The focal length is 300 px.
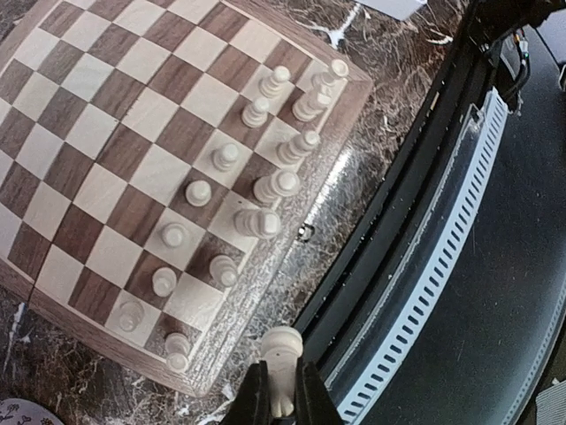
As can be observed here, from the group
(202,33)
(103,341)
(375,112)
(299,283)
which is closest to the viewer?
(103,341)

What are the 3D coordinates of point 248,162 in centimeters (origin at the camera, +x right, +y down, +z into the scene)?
(-1.8, -3.4, 20.1)

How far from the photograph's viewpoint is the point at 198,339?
0.19m

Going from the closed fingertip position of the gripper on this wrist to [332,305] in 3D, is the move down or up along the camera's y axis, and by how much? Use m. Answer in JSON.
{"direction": "down", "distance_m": 0.022}

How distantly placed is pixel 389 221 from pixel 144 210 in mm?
201

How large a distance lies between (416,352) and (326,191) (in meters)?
0.19

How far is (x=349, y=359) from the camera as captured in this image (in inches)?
9.53

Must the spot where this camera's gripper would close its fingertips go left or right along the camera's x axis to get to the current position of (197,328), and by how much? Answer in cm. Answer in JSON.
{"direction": "left", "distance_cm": 5.4}

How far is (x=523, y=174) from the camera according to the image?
1.067 ft

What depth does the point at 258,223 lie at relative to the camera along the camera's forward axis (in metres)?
0.15

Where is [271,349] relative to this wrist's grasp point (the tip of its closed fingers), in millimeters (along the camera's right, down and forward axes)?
(-4, -5, 11)

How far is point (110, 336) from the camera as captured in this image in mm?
171

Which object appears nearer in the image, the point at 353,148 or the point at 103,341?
the point at 103,341

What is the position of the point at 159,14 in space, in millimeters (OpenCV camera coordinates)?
(-87, -149, 183)

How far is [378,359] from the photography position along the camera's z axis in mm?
251

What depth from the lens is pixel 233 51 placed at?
198 mm

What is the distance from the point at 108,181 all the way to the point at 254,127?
104 mm

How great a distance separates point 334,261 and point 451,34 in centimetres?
33.2

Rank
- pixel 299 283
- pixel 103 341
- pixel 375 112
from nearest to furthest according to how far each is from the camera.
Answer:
pixel 103 341, pixel 299 283, pixel 375 112

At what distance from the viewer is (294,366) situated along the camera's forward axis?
0.312 feet

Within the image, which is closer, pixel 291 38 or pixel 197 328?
pixel 197 328

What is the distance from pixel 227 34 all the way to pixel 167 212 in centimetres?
13.6

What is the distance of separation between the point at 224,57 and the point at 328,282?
19.0 cm

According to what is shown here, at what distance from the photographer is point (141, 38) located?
180 millimetres

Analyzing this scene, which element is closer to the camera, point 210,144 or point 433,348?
point 210,144

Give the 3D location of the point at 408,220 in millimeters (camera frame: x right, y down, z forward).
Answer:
(125, 7, 268)

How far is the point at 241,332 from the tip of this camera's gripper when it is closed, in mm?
110
